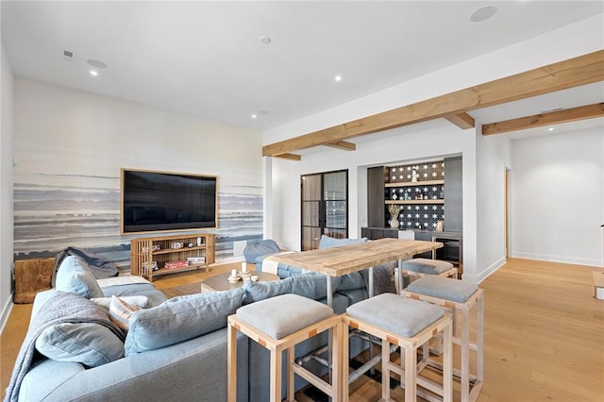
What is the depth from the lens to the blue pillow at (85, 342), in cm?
111.8
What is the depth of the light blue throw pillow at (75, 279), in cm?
180.4
